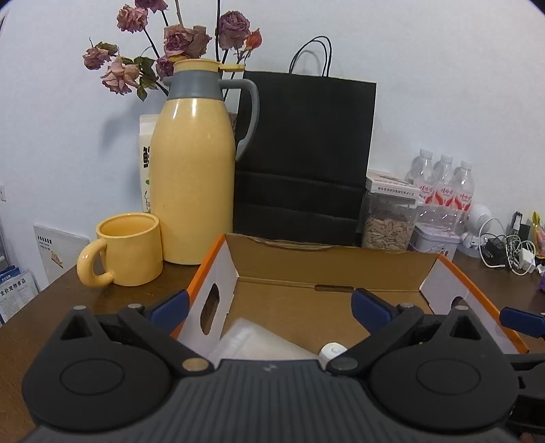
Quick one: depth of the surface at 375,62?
The camera is 45.3 centimetres from the surface at 375,62.
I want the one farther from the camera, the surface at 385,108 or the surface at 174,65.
I think the surface at 385,108.
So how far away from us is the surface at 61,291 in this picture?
Close to 26.2 centimetres.
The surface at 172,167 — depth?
Close to 32.8 centimetres.
